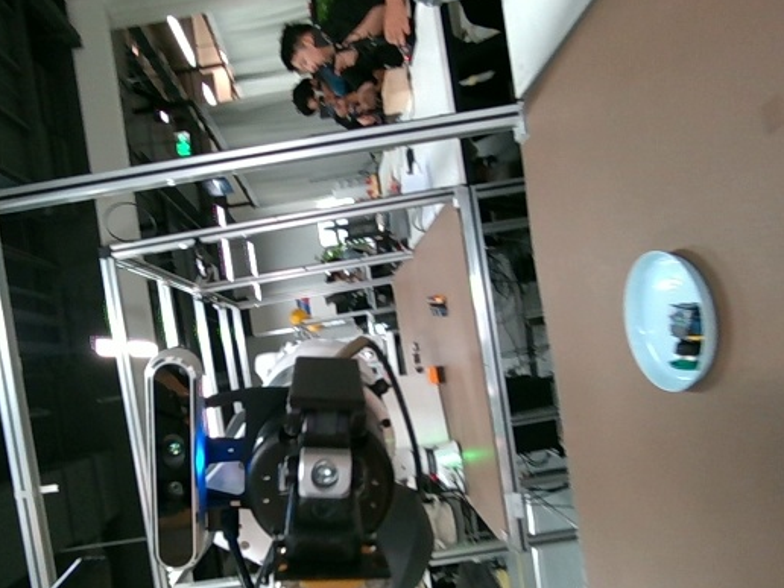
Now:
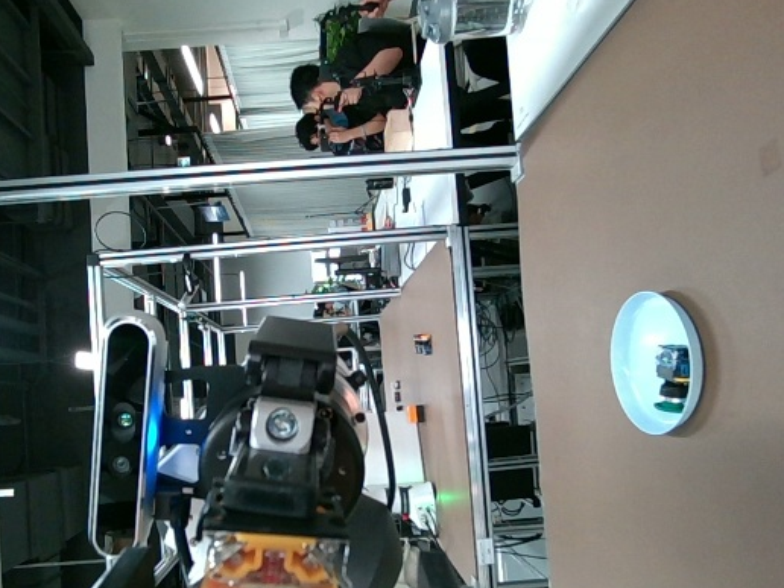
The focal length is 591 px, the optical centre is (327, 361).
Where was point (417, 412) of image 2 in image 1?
[437, 373]
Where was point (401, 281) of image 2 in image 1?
[412, 243]
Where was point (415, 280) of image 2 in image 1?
[426, 242]
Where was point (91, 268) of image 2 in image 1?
[104, 260]
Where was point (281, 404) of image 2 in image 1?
[322, 455]
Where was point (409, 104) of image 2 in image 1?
[406, 62]
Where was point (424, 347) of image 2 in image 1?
[439, 309]
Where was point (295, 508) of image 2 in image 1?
[345, 554]
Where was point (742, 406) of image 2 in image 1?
[755, 362]
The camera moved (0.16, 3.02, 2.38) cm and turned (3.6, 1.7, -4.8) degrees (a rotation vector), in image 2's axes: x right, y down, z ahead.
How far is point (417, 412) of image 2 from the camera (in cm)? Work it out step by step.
Match in image 1: (437, 373)
Lens distortion: small
Corrected for the turn = (437, 373) rotated by (-3.6, -1.7, 4.8) degrees = (416, 418)
Disparity in y = 418 - 412 = 6 px, too small to triangulate
Depth by eye ~ 272.7 cm
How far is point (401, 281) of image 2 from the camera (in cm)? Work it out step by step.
Match in image 1: (412, 243)
Lens distortion: small
Corrected for the turn = (412, 243) rotated by (-3.6, -1.7, 4.8) degrees = (401, 288)
Disparity in y = 288 - 281 = 7 px, too small to triangulate
Depth by eye ~ 309.8 cm
